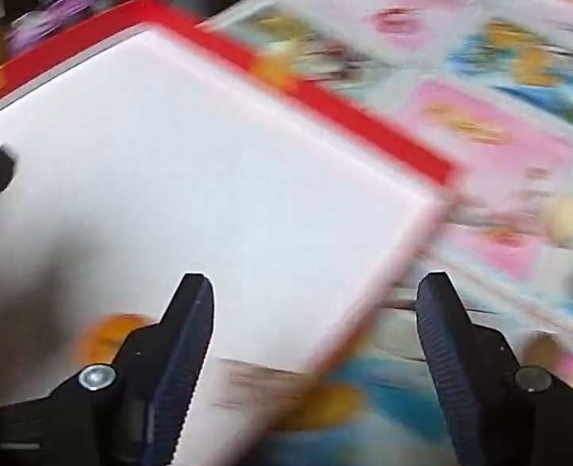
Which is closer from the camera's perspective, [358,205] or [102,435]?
[102,435]

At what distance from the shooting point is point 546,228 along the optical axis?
243mm

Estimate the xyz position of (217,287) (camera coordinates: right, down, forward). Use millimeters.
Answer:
(-31, 25, 216)

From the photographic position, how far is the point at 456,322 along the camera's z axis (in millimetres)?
95

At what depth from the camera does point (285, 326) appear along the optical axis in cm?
20.6

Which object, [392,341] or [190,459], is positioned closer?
[190,459]

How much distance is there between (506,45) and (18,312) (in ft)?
1.321

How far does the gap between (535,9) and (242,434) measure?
47.0 centimetres

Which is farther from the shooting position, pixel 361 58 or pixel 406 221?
pixel 361 58

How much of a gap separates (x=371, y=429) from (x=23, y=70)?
0.294 meters

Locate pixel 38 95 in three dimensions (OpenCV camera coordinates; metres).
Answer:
(-0.170, -0.087, 0.290)

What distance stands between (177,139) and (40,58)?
12.3 cm

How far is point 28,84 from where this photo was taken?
0.287 meters

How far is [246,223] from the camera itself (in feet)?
0.780

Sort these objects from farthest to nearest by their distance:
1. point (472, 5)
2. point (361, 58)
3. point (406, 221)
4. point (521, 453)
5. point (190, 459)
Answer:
point (472, 5)
point (361, 58)
point (406, 221)
point (190, 459)
point (521, 453)

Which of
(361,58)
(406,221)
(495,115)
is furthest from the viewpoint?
(361,58)

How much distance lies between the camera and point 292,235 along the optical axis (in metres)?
0.235

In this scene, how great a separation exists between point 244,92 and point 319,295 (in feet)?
0.482

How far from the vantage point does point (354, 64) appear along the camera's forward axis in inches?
13.28

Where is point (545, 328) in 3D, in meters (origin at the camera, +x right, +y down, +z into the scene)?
(0.122, 0.049, 0.206)

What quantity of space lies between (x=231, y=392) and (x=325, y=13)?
317 mm

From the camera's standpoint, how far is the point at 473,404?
7.5 cm

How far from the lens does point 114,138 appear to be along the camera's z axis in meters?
0.268
